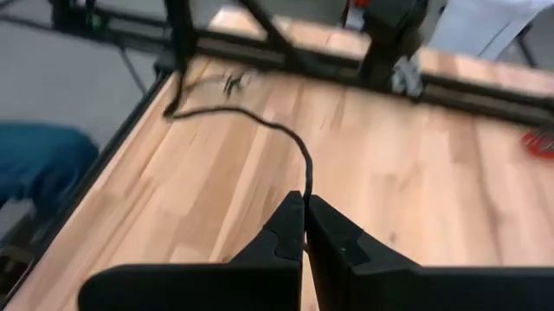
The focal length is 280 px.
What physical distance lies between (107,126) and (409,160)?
1405mm

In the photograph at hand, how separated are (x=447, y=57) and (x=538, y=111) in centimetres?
19.2

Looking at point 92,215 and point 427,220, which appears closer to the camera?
point 92,215

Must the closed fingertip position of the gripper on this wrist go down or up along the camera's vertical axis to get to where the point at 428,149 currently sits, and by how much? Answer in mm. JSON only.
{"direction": "up", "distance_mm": 30}

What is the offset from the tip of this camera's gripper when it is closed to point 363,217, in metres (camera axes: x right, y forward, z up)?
(0.103, 0.265, -0.062)

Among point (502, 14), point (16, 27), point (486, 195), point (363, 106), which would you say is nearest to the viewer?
point (486, 195)

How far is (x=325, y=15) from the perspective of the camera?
6.810 feet

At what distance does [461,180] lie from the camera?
0.417m

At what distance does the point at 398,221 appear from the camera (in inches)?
14.72

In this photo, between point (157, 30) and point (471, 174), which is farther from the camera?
point (157, 30)

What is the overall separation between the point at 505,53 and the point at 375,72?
2.215 m

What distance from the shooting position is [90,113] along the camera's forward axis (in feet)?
4.615

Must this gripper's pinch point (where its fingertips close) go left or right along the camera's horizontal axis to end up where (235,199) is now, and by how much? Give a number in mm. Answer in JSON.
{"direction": "left", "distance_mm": 67}

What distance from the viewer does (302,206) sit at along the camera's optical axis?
0.091 m

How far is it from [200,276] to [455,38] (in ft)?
5.850

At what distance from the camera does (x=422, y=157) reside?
438 millimetres

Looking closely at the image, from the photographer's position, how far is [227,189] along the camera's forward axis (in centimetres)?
38.2

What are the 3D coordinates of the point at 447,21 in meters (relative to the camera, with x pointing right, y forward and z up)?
(0.863, 1.415, 0.694)

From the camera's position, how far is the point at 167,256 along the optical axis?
0.328 m

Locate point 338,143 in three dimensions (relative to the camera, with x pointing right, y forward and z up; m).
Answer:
(0.094, 0.442, 0.021)

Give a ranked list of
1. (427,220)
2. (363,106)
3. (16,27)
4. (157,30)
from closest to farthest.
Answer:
(427,220) < (363,106) < (157,30) < (16,27)

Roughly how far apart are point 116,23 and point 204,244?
49.7 centimetres

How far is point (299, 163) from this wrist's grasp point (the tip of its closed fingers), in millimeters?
307

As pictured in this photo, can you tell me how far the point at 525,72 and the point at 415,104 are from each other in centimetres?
28.8

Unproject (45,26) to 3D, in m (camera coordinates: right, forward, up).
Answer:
(-1.487, 1.776, 0.837)

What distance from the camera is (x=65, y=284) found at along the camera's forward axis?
302 millimetres

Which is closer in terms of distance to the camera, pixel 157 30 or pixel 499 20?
pixel 157 30
